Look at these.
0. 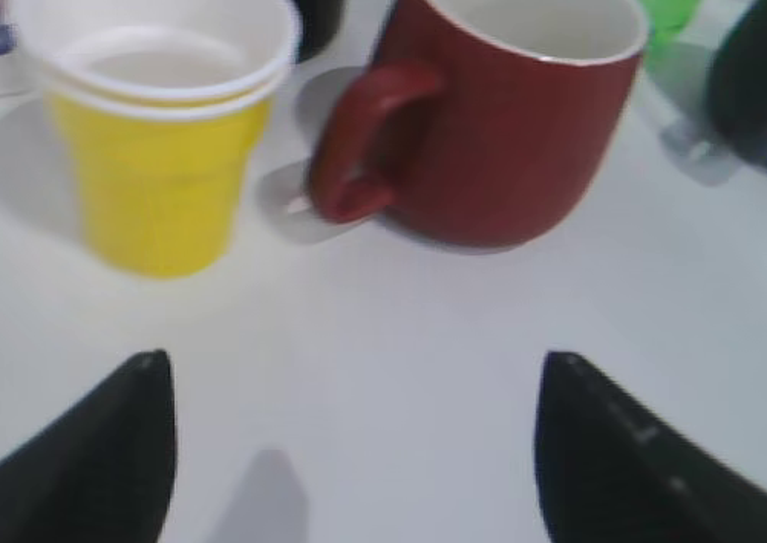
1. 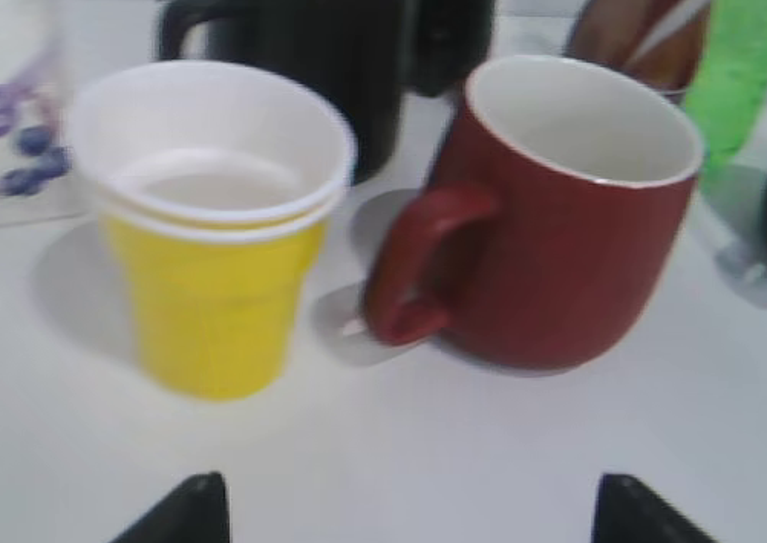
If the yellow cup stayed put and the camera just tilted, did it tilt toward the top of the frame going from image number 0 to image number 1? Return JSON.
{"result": "yes"}
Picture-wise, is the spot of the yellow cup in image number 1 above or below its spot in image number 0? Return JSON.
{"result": "below"}
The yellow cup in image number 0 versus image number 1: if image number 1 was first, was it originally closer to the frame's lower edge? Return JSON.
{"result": "yes"}
